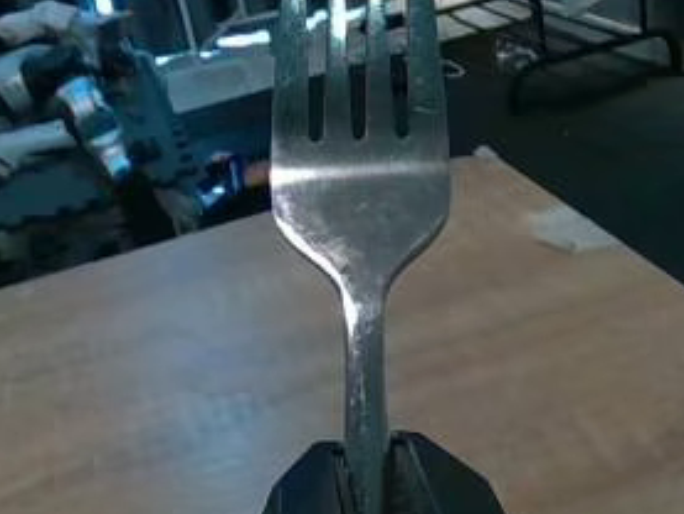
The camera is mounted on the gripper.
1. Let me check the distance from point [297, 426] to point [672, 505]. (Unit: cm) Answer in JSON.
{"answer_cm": 13.9}
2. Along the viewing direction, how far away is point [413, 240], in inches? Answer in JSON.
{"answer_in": 4.9}
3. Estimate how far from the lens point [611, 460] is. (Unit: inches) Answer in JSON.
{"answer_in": 13.0}
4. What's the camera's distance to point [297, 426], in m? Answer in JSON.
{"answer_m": 0.382}
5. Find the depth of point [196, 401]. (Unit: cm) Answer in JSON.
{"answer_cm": 41.5}
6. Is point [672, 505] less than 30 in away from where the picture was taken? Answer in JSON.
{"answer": true}
